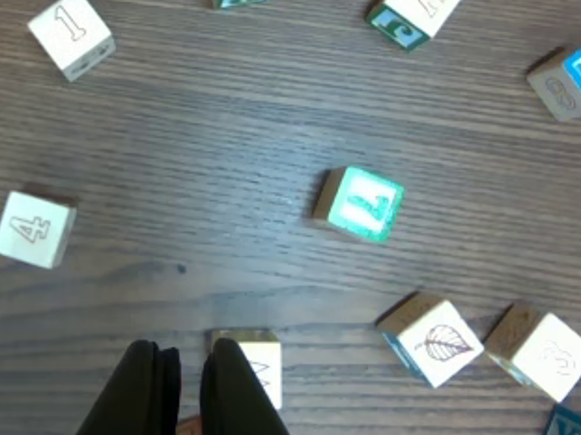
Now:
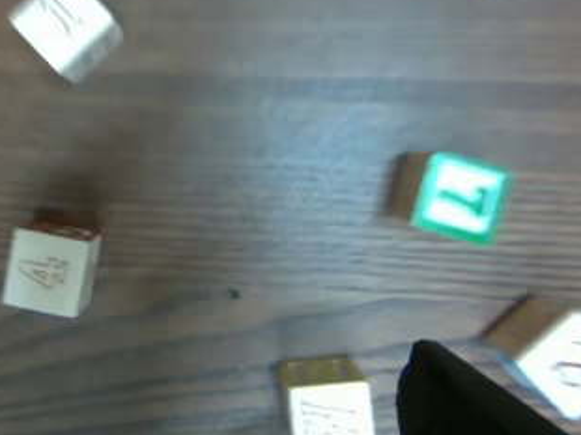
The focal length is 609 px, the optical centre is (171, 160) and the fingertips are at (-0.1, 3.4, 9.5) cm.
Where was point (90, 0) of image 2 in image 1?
[94, 17]
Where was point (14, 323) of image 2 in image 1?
out of view
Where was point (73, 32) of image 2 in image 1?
[78, 40]
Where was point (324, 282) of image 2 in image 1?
[254, 267]
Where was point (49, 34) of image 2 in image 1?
[58, 39]
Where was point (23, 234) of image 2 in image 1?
[16, 195]
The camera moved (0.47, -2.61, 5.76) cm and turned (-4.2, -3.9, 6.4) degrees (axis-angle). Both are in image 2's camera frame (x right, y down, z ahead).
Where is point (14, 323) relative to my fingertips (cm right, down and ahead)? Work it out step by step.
Same point in image 1: out of view, so can't triangulate
Depth ≈ 26.4 cm
Right of the camera = (x − centre x) × depth / focal length = (14 − 171) × 26.4 / 609 = -6.8 cm
Down from the camera = (y − centre y) × depth / focal length = (323 − 160) × 26.4 / 609 = 7.1 cm
Offset = (right, down, depth) − fingertips = (-6.8, 7.1, 26.4) − (-0.1, 3.4, 9.5) = (-6.7, 3.7, 16.9) cm
Is that point where the fingertips would close? no
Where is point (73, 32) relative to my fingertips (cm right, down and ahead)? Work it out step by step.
Same point in image 1: (78, 40)
Lens distortion: small
Without the rotation = (78, 40) rotated by (4.2, 3.9, -6.4) degrees = (103, 3)
Shift in x = 103 − 73 = 30 px
Pixels from centre = 103 − 171 = -68 px
Depth = (focal length × move right − pixels from centre × move ahead) / shift = (609 × 0.47 − (-68) × 5.76) / 30 = (286.23 − (-391.68)) / 30 = 677.91 / 30 = 22.6 cm
Right of the camera = (x − centre x) × depth / focal length = (73 − 171) × 22.6 / 609 = -3.6 cm
Down from the camera = (y − centre y) × depth / focal length = (32 − 160) × 22.6 / 609 = -4.8 cm
Offset = (right, down, depth) − fingertips = (-3.6, -4.8, 22.6) − (-0.1, 3.4, 9.5) = (-3.5, -8.2, 13.1) cm
Is that point where the fingertips would close? no
